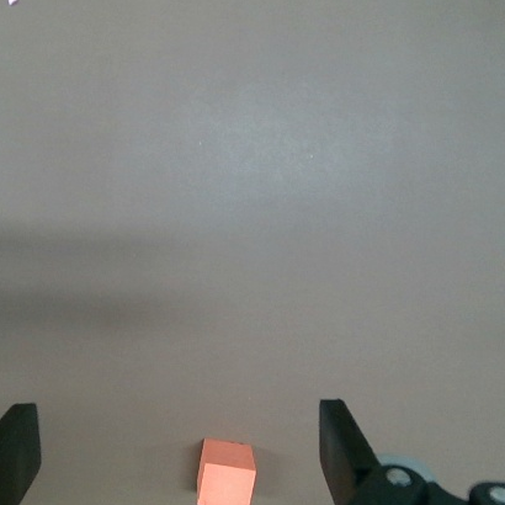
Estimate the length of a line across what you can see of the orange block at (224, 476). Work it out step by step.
Real size ≈ 6.7 cm
Edges: (198, 473), (254, 481)
Apparent size = √((254 − 198)² + (481 − 473)²) = 57 px
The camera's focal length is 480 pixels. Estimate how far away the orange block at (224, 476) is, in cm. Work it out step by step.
Depth = focal length × real size / apparent size = 480 × 6.7 / 57 = 56.4 cm
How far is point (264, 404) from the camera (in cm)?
61.2
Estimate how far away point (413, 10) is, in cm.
56.6
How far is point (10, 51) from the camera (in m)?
0.552
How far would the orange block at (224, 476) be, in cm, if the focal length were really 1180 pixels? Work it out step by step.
Depth = focal length × real size / apparent size = 1180 × 6.7 / 57 = 138.7 cm
